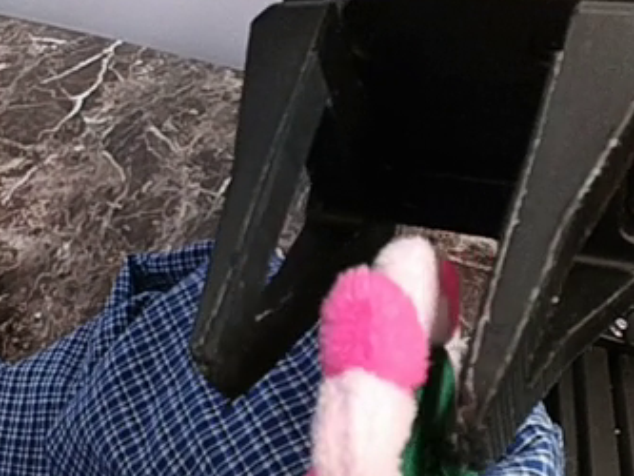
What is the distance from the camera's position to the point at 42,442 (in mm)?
267

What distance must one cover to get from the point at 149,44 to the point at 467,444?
0.709 meters

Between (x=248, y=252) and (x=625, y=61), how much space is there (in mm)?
73

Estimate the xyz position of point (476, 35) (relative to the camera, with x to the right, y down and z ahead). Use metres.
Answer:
(0.032, -0.041, 0.125)

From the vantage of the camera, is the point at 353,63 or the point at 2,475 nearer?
the point at 353,63

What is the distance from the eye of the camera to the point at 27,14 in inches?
28.67

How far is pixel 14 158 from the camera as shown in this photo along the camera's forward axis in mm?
459

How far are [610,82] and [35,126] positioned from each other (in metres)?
0.491

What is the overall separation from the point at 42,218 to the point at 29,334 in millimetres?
102

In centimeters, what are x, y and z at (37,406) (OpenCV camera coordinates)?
(-13.3, 7.8, 28.4)

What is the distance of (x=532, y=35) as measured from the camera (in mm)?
119

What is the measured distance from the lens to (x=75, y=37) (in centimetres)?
63.2

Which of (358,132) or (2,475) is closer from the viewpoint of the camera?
(358,132)

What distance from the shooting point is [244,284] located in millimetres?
114

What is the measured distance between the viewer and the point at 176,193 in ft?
1.518

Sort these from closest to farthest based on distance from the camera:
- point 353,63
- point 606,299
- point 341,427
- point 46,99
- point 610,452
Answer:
1. point 341,427
2. point 606,299
3. point 353,63
4. point 610,452
5. point 46,99

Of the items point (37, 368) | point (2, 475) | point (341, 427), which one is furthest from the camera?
point (37, 368)

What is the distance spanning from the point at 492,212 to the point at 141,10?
0.641m

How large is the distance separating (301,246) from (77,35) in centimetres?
58.3

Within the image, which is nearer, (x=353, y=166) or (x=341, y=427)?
(x=341, y=427)

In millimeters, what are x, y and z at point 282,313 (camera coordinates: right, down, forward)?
(-7, 15, 129)

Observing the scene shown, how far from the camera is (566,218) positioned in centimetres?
9.1

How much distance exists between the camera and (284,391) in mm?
206
